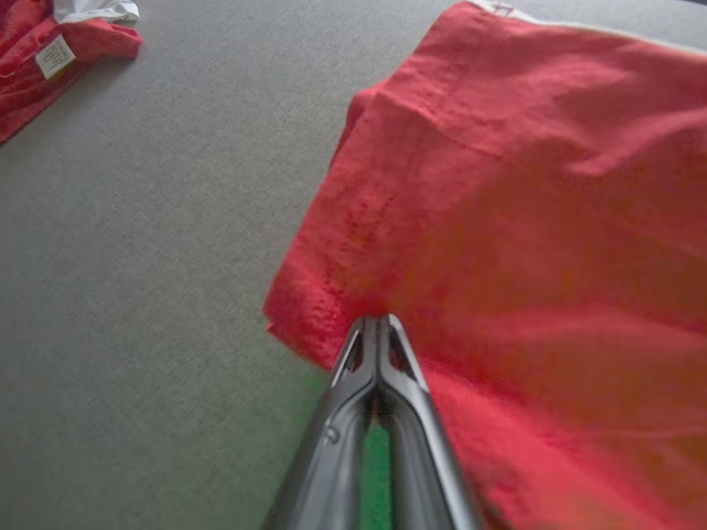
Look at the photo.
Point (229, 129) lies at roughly 257 mm from the camera.
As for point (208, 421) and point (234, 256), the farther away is point (234, 256).
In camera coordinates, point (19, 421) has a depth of 195 mm.
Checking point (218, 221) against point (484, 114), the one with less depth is point (484, 114).
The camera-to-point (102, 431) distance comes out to 170 mm.
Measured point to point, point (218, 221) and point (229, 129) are 82 mm apart.
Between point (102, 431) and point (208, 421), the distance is 61 mm.
